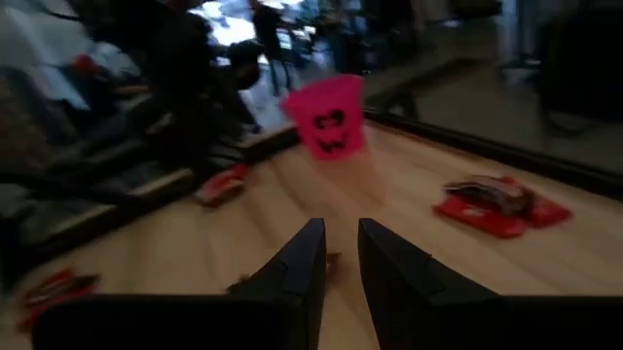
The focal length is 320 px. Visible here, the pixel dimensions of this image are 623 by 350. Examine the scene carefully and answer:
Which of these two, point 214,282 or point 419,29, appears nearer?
point 214,282

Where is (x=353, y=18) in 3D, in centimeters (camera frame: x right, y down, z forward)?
(54.1, -219.1, 435.9)

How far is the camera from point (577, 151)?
166.0 cm

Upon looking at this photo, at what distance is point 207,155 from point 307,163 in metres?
0.22

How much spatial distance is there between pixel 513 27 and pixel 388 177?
3165 millimetres

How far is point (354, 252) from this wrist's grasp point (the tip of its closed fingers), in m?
0.26

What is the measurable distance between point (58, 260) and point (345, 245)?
0.55 meters

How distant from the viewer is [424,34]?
4.76 meters

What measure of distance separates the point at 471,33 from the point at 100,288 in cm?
516.7

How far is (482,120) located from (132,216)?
7.760ft

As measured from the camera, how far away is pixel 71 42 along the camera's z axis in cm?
365.7

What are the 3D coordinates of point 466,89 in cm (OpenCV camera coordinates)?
(140.8, -81.0, 291.8)

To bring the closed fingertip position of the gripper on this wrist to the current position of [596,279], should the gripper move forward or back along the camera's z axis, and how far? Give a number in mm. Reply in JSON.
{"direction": "forward", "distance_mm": 137}

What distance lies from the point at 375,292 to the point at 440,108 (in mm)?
2928

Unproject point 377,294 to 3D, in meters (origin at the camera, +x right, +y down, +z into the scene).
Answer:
(0.017, 0.031, 0.084)

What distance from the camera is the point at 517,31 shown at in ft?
9.13

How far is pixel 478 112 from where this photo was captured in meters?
2.44

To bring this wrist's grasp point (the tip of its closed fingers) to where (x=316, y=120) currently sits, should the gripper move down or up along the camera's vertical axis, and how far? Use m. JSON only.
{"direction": "up", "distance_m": 0.118}

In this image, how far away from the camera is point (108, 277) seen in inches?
18.56

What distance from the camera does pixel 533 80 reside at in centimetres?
259.2

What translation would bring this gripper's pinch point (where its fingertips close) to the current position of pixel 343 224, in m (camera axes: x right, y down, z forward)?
(0.026, 0.042, 0.299)

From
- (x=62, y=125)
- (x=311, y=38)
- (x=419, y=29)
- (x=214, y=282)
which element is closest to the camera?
(x=214, y=282)

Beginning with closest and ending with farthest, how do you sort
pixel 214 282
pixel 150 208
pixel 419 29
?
pixel 214 282 < pixel 150 208 < pixel 419 29

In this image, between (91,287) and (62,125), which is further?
(62,125)

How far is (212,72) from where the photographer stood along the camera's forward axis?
39.7cm

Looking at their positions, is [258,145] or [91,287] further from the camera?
[258,145]

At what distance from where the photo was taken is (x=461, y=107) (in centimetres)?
260.7
